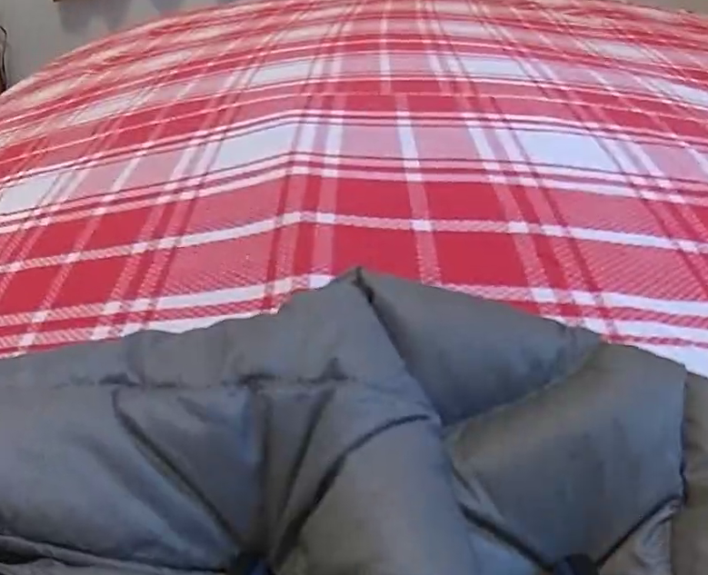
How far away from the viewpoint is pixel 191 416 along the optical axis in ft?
0.349

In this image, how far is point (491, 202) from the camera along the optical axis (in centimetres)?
22.1

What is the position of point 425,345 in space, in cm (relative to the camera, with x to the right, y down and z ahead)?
(1.5, 1.2, 11.7)

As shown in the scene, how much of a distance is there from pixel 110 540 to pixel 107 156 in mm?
285

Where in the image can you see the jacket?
[289,443]

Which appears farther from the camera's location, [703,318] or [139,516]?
[703,318]

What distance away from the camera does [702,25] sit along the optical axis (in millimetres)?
690

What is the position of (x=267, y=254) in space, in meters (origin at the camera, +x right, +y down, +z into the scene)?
(-0.032, -0.013, 0.205)

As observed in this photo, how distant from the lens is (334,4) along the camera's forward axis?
719mm

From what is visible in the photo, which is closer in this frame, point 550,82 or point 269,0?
point 550,82

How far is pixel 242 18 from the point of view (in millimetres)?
717

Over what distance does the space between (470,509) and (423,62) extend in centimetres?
38.1

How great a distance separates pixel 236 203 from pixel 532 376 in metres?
0.166

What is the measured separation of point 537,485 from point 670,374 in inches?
1.70

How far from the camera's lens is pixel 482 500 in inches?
3.76

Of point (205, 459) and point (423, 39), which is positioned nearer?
point (205, 459)

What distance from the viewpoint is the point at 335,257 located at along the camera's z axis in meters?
0.197

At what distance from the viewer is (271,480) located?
0.102 m
